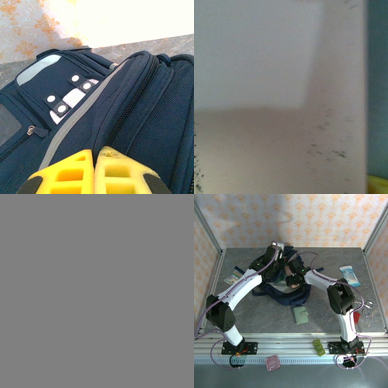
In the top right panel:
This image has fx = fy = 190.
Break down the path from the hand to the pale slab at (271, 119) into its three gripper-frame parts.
I'd say 0.4cm left, 4.1cm up and 1.0cm back.
